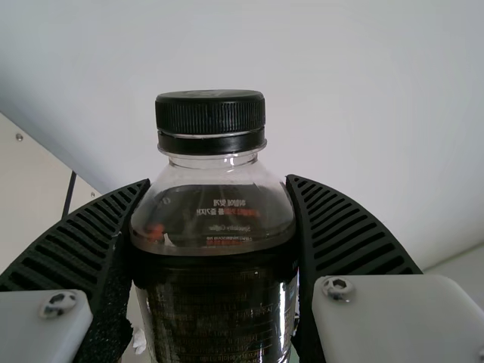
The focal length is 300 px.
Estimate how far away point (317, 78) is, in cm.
57.6
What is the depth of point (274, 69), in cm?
55.4
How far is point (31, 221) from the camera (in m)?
0.56
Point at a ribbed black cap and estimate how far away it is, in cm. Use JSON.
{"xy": [214, 121], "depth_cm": 9.1}
